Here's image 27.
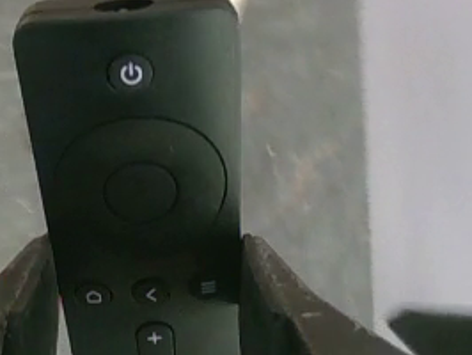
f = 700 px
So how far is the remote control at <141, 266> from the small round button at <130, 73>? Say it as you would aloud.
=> Four centimetres.
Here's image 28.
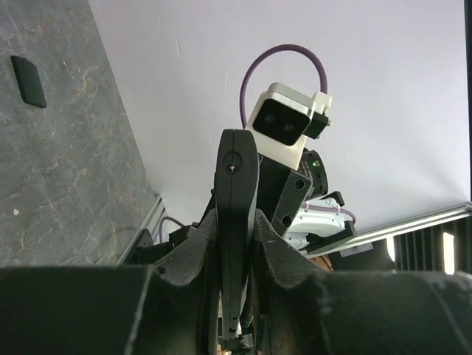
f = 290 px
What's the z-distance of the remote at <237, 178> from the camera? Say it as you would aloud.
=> Nine centimetres.
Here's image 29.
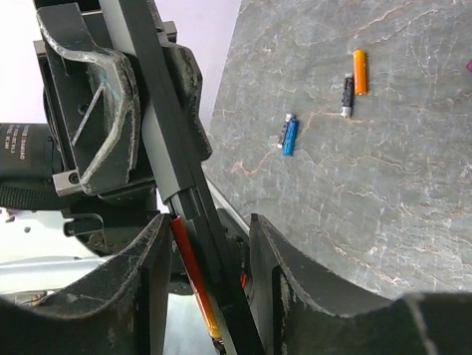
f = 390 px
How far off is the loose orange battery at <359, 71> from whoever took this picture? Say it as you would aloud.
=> Thirty-seven centimetres.
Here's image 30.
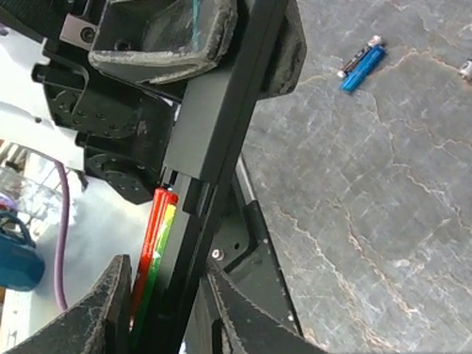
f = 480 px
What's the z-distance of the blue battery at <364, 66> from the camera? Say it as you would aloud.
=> Forty-one centimetres.
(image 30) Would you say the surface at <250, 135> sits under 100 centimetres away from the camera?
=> Yes.
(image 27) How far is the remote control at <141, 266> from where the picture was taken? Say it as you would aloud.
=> Fourteen centimetres.
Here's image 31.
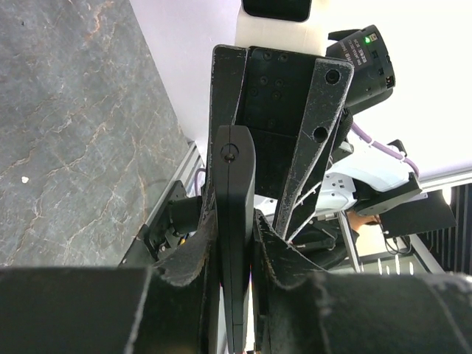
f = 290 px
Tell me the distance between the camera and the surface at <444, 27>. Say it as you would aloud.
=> Sixty-three centimetres.
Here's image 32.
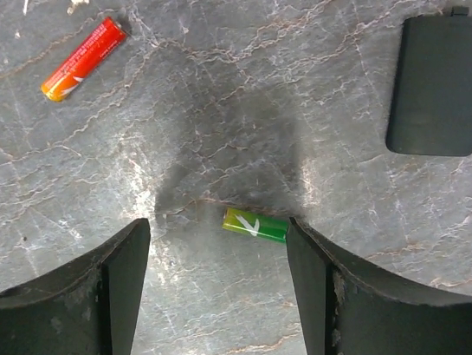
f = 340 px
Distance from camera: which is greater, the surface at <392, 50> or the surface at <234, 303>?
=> The surface at <234, 303>.
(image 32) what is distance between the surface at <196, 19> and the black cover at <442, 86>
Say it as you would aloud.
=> Eleven centimetres.
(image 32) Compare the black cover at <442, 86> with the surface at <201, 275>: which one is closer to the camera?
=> The black cover at <442, 86>.
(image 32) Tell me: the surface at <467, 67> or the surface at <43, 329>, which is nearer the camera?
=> The surface at <43, 329>.
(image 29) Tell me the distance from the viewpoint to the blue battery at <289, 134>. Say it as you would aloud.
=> Forty-six centimetres.
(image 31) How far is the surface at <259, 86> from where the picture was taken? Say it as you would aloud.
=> Eighteen centimetres.
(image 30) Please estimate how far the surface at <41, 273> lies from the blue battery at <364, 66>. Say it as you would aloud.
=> Fifty-nine centimetres.
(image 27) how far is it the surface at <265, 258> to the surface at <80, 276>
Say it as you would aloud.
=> Four centimetres.
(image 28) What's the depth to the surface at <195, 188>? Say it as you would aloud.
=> Eighty-three centimetres.
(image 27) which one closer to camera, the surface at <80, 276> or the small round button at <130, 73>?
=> The small round button at <130, 73>.
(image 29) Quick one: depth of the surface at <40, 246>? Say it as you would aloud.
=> Thirty-three centimetres.
